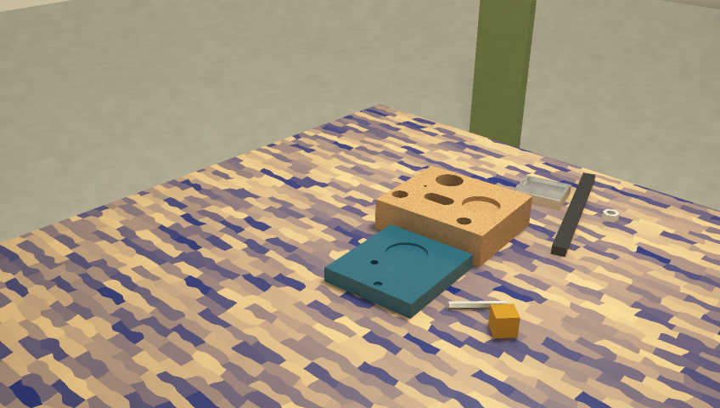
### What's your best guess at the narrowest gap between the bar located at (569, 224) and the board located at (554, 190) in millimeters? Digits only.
8

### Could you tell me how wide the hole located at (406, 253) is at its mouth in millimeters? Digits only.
53

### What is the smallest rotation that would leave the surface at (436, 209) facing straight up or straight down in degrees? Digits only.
0

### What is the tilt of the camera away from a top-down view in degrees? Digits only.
63

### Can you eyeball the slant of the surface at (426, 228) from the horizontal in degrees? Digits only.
90

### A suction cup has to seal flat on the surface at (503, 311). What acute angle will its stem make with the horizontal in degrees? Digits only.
90

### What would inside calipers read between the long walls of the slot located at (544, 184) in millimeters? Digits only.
31

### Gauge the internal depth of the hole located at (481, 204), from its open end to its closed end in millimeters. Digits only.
7

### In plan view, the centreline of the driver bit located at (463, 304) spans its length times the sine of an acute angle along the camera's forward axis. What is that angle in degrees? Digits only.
2

